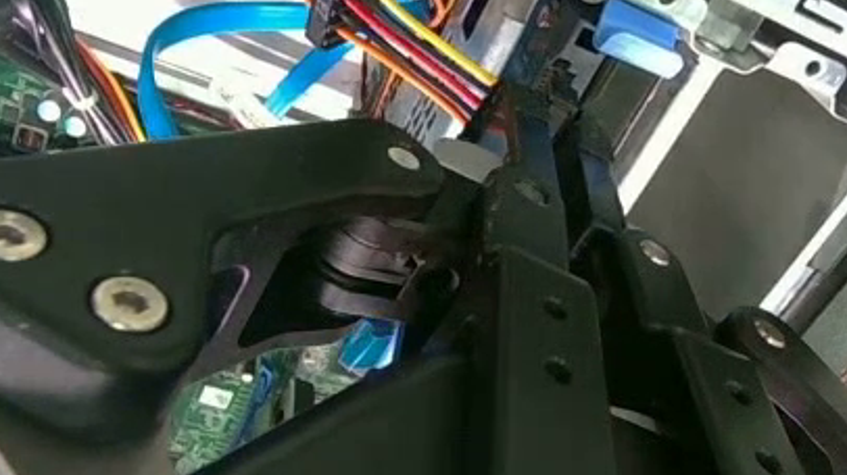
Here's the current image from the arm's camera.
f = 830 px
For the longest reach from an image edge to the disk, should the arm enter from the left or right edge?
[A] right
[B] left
B
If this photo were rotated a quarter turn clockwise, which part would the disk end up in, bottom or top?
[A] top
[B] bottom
B
